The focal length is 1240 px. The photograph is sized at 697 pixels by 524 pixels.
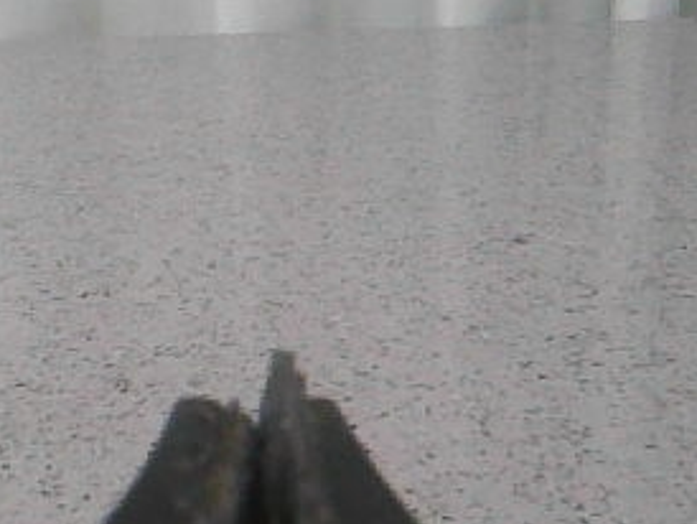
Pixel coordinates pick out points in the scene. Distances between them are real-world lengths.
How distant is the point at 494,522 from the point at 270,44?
48.6 centimetres

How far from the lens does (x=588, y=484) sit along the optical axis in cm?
29.6

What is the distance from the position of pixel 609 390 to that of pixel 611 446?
0.029 metres

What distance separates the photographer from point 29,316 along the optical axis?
38.0 cm

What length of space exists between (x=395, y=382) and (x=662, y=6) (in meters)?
0.487

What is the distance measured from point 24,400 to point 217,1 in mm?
451

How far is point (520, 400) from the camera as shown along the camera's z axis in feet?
1.090

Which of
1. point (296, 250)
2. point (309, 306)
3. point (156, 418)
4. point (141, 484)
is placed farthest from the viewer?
point (296, 250)

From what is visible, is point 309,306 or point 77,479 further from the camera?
point 309,306

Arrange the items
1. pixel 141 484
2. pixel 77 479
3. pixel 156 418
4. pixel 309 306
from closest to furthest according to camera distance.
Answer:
pixel 141 484 → pixel 77 479 → pixel 156 418 → pixel 309 306

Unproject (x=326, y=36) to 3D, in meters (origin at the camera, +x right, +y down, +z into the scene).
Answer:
(-0.013, -0.134, 0.736)

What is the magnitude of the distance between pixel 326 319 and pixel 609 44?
0.385m

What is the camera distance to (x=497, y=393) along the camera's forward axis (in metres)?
0.337

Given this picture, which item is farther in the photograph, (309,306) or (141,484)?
(309,306)

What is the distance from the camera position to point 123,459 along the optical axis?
30.6cm

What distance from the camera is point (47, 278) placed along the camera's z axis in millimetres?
406

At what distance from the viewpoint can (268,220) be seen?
0.456 m

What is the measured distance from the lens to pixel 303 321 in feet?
1.232

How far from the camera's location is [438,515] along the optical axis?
0.286m

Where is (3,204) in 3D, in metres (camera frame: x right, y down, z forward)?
(-0.133, -0.022, 0.473)

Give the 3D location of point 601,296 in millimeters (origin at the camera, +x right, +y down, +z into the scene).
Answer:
(77, 10, 391)

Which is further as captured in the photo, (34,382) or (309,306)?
(309,306)

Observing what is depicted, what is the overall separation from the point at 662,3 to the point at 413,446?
516mm
